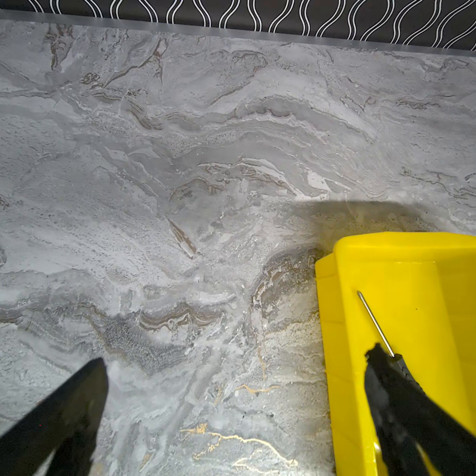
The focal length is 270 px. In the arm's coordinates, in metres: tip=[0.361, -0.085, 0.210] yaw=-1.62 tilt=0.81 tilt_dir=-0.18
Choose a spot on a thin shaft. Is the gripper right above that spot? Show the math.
Thin shaft: at (375, 321)
Where the gripper would land: (216, 345)
Offset right in the picture ≈ 0.178 m
Offset up in the picture ≈ 0.021 m
Picture right, in the arm's axes = (cos(yaw), sin(yaw)) = (cos(-1.62), sin(-1.62)) = (-0.049, -0.999)
Picture up, in the arm's axes = (-sin(yaw), cos(yaw)) = (0.999, -0.049)
Move = offset right × picture right + offset up × picture up = 0.178 × (-0.049, -0.999) + 0.021 × (0.999, -0.049) = (0.012, -0.179) m
Target = tip + move = (0.361, -0.085) + (0.012, -0.179) = (0.373, -0.264) m
Length of the move = √(0.012² + (-0.179)²) = 0.179 m
Lined up (within 0.02 m)? 0.179 ≥ 0.02, so no
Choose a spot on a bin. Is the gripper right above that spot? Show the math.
Bin: at (461, 288)
Where the gripper would land: (216, 345)
Offset right in the picture ≈ 0.278 m
Offset up in the picture ≈ 0.054 m
Picture right, in the arm's axes = (cos(yaw), sin(yaw)) = (cos(-1.62), sin(-1.62)) = (-0.049, -0.999)
Picture up, in the arm's axes = (-sin(yaw), cos(yaw)) = (0.999, -0.049)
Move = offset right × picture right + offset up × picture up = 0.278 × (-0.049, -0.999) + 0.054 × (0.999, -0.049) = (0.040, -0.280) m
Target = tip + move = (0.361, -0.085) + (0.040, -0.280) = (0.401, -0.365) m
Length of the move = √(0.040² + (-0.280)²) = 0.283 m
Lined up (within 0.02 m)? 0.283 ≥ 0.02, so no
